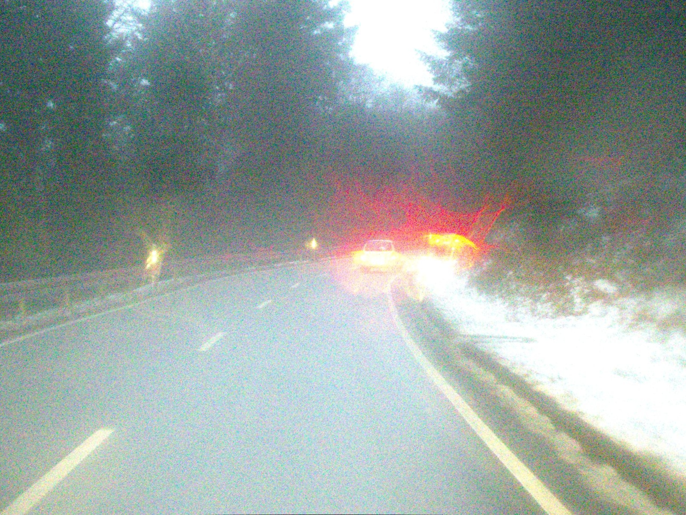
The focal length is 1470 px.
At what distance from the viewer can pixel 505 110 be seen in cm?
5389

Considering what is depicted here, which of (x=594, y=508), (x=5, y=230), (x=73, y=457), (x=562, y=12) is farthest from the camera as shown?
(x=5, y=230)

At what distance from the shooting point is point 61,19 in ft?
194

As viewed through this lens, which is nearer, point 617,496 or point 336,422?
point 617,496

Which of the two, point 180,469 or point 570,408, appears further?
point 570,408

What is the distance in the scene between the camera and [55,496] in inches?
342

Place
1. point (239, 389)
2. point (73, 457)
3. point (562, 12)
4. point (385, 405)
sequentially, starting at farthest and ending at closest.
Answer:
point (562, 12) > point (239, 389) > point (385, 405) > point (73, 457)

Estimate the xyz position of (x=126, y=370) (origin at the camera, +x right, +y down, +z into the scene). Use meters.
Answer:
(-2.53, 1.31, 17.12)

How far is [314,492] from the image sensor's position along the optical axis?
892cm

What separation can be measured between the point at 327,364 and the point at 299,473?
8833 mm

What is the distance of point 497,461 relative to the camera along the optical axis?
10.6 meters

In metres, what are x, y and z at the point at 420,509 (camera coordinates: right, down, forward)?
(0.44, 1.43, 8.42)

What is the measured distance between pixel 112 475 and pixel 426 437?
2.84 meters

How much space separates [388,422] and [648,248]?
1311cm

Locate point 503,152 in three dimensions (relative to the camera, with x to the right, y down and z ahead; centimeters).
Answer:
(630, -408, 5786)

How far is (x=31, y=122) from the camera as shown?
182 feet

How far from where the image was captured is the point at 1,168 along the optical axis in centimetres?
4551

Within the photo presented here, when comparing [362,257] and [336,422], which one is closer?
[336,422]

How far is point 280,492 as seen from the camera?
29.4ft

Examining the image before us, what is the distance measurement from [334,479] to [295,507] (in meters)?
1.16

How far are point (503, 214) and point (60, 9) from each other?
775 inches

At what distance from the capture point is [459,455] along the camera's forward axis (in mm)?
10484

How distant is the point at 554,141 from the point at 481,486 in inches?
1529
